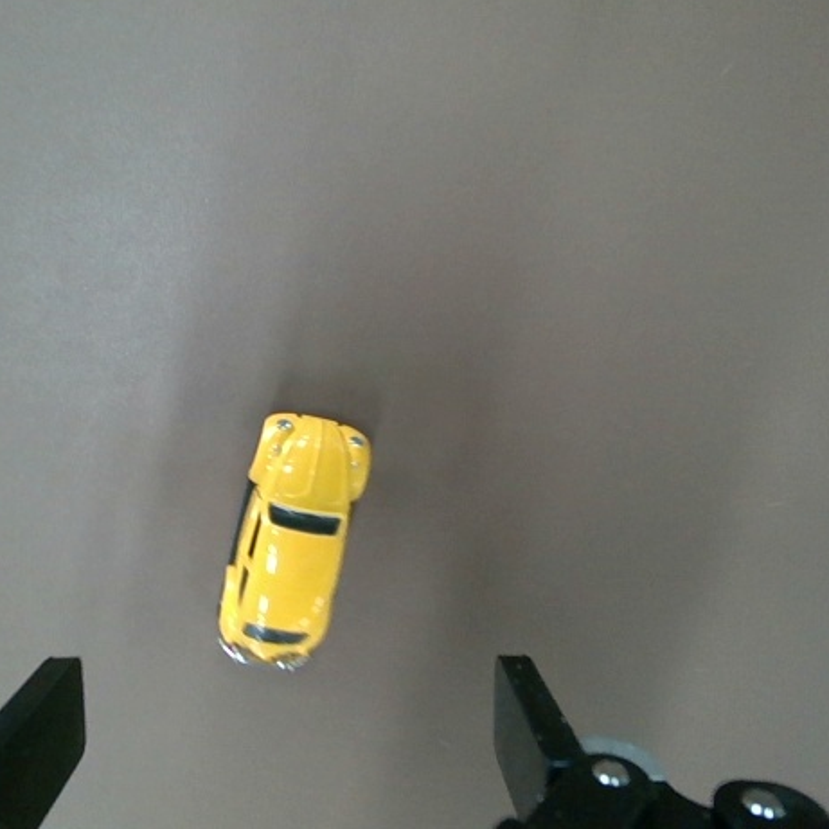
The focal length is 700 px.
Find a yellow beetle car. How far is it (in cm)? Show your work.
Location: (311, 461)
Endpoints: (258, 662), (323, 419)
Size in the image = √((323 - 258)² + (662 - 419)²) = 252 px
True size ≈ 10.8 cm
Depth = focal length × true size / size in the image = 700 × 10.8 / 252 = 30.0 cm
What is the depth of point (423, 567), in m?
0.321
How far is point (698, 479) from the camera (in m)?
0.336
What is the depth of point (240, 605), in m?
0.285
